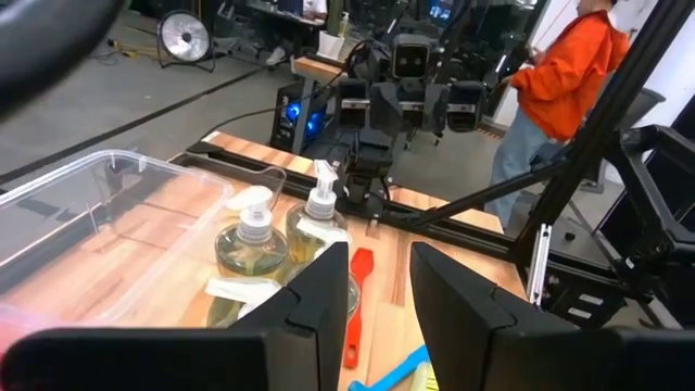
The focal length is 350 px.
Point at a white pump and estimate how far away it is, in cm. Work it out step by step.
Pixel: (254, 231)
Opposite edges: (240, 214), (270, 214)
Span in pixels = 270 - 240 = 30 px
Real span ≈ 2.4 cm
Distance = focal length * real span / span in pixels = 350 * 2.4 / 30 = 28.0 cm
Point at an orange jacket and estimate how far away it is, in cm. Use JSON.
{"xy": [558, 86], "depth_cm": 154.6}
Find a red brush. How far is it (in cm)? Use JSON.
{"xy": [363, 259], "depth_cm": 59.2}
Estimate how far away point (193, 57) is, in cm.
368.4
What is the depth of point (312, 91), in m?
2.11
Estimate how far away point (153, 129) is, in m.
2.70
